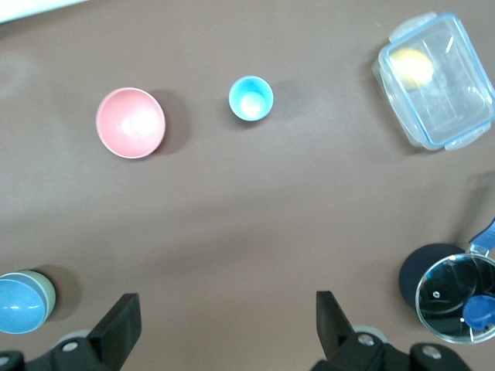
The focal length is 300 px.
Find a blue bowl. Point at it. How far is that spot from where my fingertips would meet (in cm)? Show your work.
Where the fingertips would meet: at (229, 295), depth ≈ 16.4 cm
Blue bowl: at (250, 94), depth ≈ 58.0 cm
Forward = object depth − fingertip depth = 58.0 − 16.4 = 41.6 cm
Right of the fingertips ≈ 1.2 cm
Down from the fingertips ≈ -23.8 cm
Total distance = √(forward² + right² + down²) = √(41.6² + 1.2² + (-23.8)²) = 47.9 cm
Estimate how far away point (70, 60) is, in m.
0.617
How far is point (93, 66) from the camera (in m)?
0.615
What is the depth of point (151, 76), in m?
0.609
